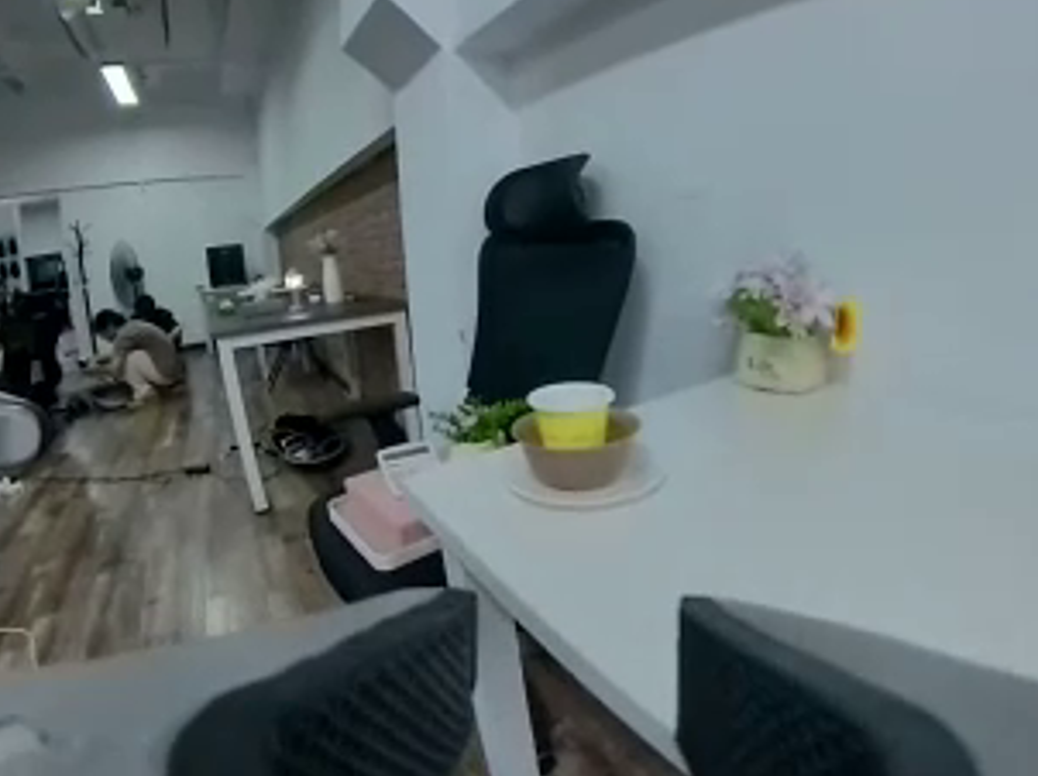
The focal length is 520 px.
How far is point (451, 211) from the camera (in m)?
1.258
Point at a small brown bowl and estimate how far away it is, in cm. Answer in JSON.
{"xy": [561, 468], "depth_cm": 42.9}
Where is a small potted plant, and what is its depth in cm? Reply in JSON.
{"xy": [785, 317], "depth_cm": 63.5}
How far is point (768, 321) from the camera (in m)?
0.672
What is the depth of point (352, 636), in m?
0.071
